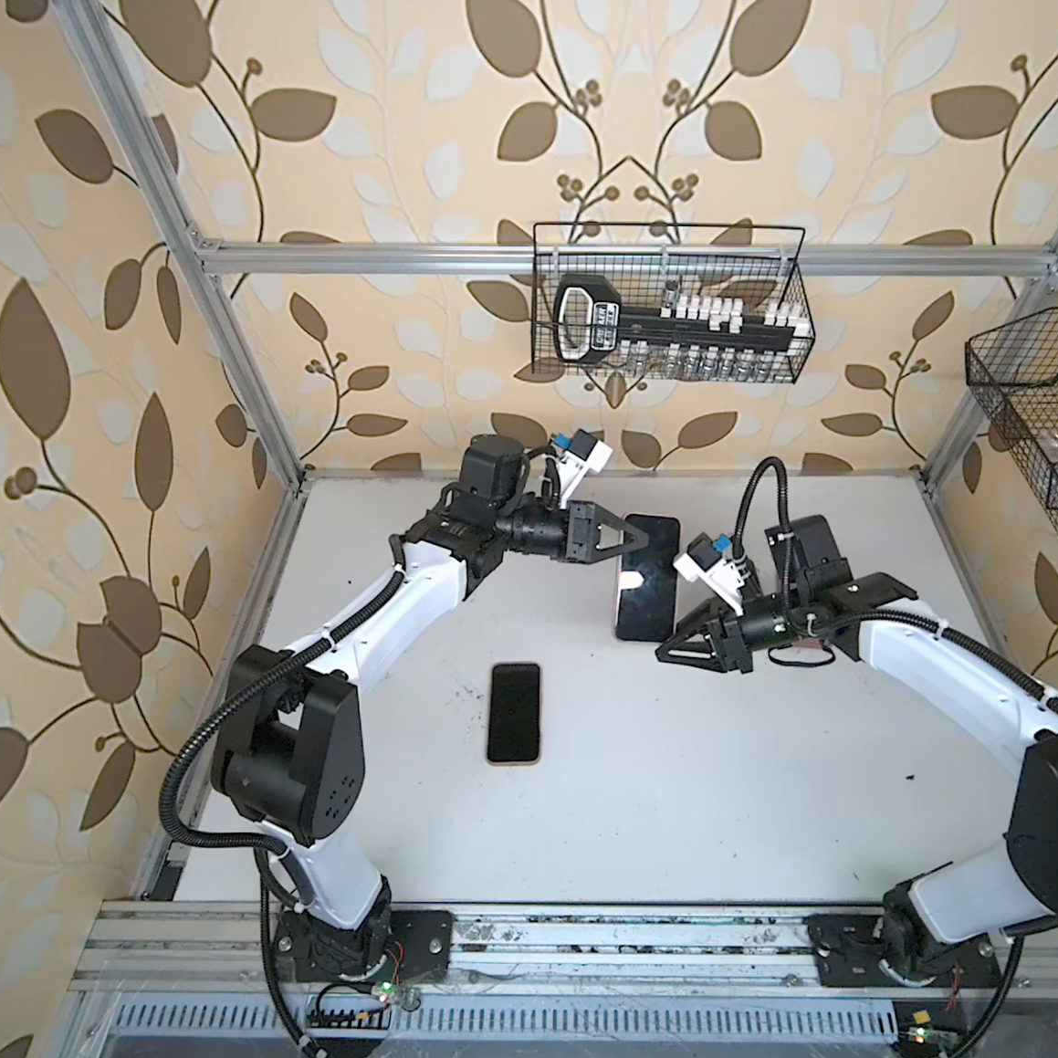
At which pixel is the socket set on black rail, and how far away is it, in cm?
(722, 338), 85.2 cm
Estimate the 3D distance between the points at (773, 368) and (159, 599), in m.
0.867
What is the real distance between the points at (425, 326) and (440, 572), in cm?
57.1
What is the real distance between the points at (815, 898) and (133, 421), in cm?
101.2
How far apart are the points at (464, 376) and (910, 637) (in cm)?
79.0
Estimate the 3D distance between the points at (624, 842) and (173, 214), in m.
0.993
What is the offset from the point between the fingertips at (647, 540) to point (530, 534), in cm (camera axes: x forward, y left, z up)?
-4.6, 12.9, 0.7
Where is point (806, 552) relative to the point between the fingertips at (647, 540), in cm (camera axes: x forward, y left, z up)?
-7.6, -15.3, -1.2
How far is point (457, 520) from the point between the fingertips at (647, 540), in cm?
21.9
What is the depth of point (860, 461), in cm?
124.2
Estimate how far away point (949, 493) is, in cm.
123.6
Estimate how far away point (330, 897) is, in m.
0.592
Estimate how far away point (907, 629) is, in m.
0.572
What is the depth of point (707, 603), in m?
0.771
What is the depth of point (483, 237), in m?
0.928
